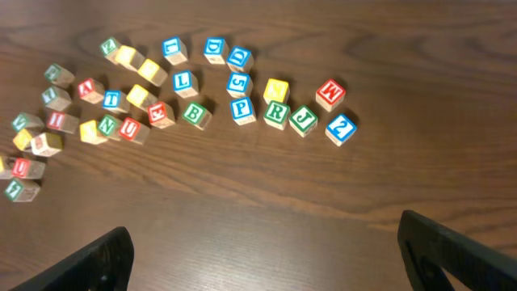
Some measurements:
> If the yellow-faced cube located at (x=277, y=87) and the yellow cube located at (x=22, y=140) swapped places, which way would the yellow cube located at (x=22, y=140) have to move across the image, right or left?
right
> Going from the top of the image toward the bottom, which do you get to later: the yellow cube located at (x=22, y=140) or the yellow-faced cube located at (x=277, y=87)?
the yellow cube
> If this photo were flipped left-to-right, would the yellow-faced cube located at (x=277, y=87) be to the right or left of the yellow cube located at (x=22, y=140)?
left
